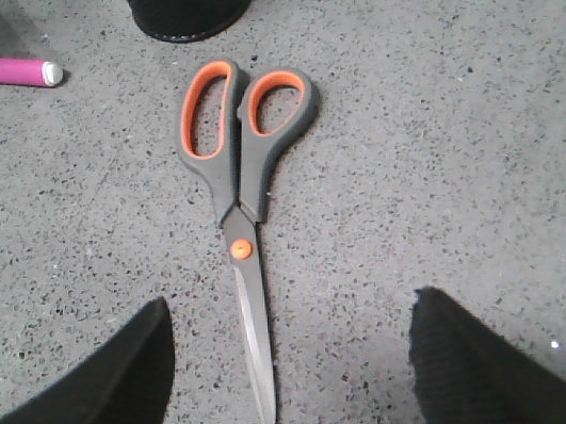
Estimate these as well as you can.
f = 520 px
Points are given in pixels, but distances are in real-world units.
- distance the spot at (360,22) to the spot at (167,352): 26.2 cm
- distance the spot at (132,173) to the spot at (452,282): 17.7 cm
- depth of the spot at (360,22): 31.4 cm
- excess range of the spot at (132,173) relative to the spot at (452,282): 5.9 cm
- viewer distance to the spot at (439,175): 25.7 cm
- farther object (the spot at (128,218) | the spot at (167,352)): the spot at (128,218)
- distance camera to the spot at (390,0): 31.9 cm
